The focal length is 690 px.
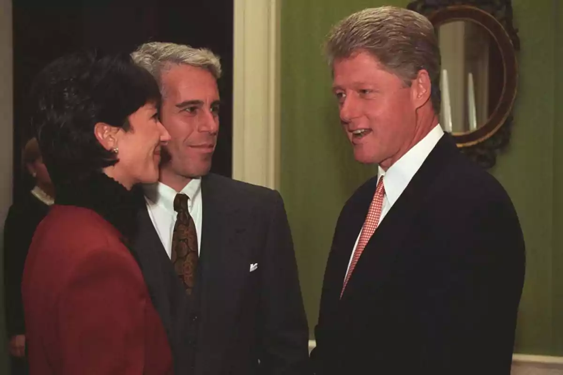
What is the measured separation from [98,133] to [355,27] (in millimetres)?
597

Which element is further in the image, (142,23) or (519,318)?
(142,23)

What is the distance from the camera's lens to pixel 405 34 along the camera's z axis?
57.7 inches

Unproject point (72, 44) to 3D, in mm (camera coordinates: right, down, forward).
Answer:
(-1355, -926, 4504)

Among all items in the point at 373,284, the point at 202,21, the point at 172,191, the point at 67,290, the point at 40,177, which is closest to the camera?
the point at 67,290

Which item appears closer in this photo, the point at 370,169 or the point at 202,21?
the point at 370,169

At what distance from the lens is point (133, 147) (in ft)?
4.45

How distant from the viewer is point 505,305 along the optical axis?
1.27m

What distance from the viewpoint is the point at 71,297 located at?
45.3 inches

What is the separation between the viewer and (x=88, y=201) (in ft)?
4.24

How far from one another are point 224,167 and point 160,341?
2.93 meters

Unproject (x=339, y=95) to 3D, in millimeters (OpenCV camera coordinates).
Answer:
(132, -210, 1586)

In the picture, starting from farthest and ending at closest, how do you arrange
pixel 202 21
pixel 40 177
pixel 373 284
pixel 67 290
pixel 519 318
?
pixel 202 21 → pixel 40 177 → pixel 519 318 → pixel 373 284 → pixel 67 290

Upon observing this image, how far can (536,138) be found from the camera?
2436mm

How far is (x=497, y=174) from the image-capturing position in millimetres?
2457

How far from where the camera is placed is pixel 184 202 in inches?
71.2

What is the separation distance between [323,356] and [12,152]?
2.53m

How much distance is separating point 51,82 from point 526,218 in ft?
5.76

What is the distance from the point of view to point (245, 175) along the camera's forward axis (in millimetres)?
2594

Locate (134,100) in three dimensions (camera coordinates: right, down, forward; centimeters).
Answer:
(-28, -17, 135)

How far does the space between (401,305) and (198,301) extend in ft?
1.87

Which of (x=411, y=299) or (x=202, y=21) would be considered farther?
(x=202, y=21)

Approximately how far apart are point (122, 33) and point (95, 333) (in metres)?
3.79
